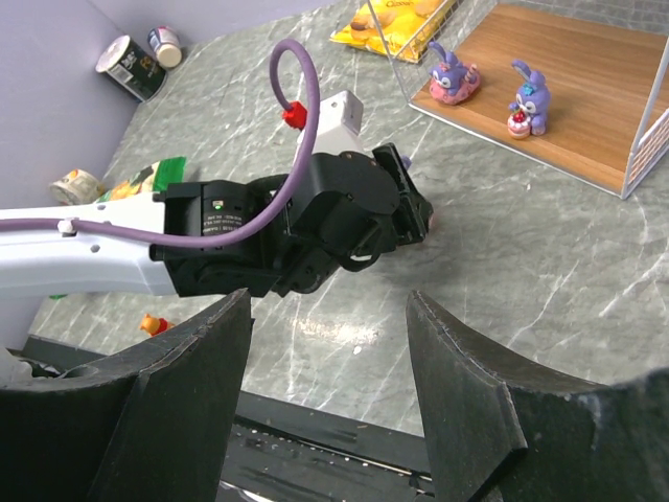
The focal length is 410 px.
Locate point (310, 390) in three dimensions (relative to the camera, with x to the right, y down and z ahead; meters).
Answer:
(-0.036, 0.161, 0.469)

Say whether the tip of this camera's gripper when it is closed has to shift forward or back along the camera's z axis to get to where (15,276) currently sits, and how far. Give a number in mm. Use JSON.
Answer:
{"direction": "forward", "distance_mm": 113}

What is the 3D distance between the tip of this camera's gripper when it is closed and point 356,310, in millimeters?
342

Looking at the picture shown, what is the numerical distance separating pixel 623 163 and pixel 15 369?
689 millimetres

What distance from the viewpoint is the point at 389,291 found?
47.8cm

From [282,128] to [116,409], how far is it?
666mm

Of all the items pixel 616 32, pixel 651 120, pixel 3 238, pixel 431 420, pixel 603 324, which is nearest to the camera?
pixel 431 420

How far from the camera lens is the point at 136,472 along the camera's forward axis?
0.069m

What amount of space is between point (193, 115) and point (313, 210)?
2.175 ft

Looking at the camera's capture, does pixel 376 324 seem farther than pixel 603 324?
Yes

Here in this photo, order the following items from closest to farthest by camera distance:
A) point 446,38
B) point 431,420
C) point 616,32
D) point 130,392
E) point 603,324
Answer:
point 130,392 < point 431,420 < point 603,324 < point 616,32 < point 446,38

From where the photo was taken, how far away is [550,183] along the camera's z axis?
17.62 inches

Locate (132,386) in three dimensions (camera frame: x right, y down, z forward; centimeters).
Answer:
(-3.5, 2.2, 6.7)

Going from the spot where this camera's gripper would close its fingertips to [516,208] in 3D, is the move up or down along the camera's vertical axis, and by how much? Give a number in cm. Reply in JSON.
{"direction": "up", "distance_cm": 6.4}

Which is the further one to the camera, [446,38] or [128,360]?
[446,38]

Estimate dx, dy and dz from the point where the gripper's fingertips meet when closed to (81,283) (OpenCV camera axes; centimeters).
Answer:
(-17.5, 0.5, 13.0)

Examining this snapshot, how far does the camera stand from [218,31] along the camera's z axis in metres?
0.914

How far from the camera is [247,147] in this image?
70.4cm

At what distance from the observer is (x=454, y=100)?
518 mm

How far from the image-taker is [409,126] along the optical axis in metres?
0.567

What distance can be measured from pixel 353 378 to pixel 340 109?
28.1cm

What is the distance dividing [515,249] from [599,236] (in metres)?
0.078

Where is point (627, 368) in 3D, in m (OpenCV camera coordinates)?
(0.246, 0.103, 0.350)

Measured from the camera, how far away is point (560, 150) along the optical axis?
0.445 meters

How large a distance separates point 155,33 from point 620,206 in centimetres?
96.7

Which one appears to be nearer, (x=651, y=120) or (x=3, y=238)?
(x=3, y=238)

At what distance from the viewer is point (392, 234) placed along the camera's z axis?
0.391 m
